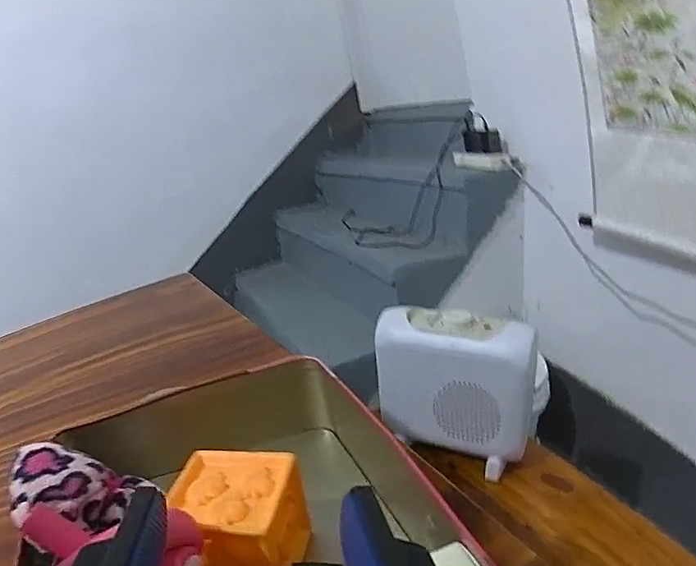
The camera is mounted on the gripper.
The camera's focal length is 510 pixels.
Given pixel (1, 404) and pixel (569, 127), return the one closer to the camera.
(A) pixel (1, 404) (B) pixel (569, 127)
A
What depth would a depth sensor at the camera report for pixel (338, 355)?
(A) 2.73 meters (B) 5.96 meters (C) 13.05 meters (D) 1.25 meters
D
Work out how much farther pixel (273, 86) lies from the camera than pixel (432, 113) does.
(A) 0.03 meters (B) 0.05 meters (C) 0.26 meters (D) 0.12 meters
C
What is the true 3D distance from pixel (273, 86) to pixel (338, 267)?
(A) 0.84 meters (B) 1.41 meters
A
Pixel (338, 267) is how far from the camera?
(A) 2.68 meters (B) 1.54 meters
B
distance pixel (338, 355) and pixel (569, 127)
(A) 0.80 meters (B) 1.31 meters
A
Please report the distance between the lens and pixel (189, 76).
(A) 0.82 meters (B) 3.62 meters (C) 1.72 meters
C
